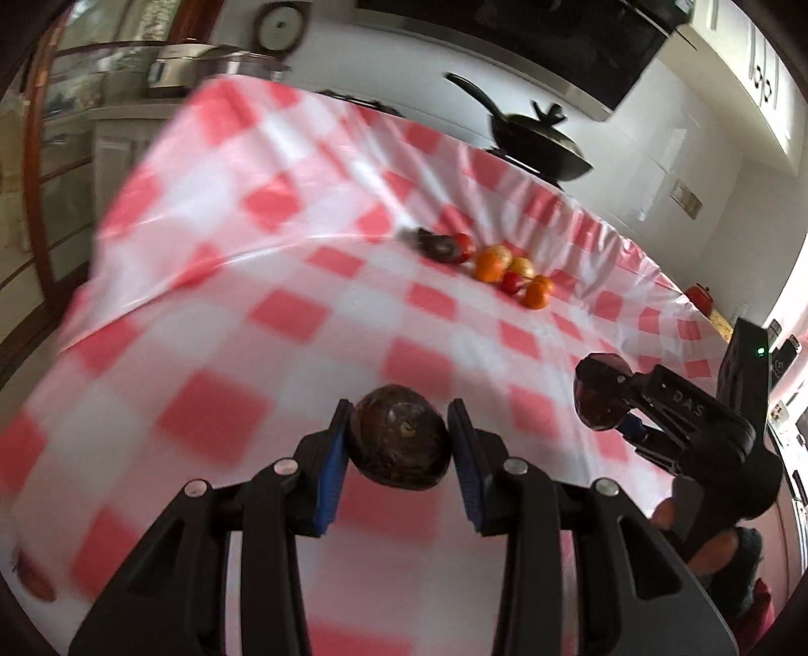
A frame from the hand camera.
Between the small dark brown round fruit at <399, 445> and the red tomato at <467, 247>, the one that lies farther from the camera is the red tomato.
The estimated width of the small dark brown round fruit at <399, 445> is 35 mm.
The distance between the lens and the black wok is 557 mm.
